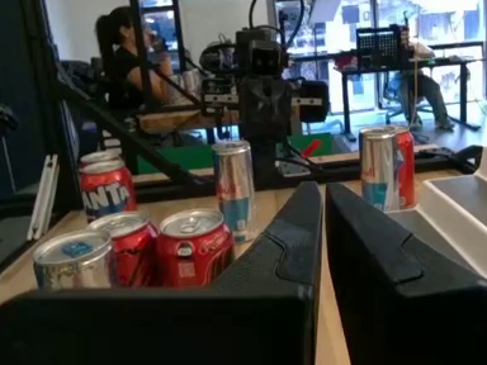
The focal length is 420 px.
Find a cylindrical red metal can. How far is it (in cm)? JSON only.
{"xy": [195, 238], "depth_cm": 32.8}
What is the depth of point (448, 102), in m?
4.259
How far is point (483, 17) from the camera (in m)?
4.269
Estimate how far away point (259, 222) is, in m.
0.607
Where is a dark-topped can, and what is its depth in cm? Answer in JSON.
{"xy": [74, 262], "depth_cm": 27.8}
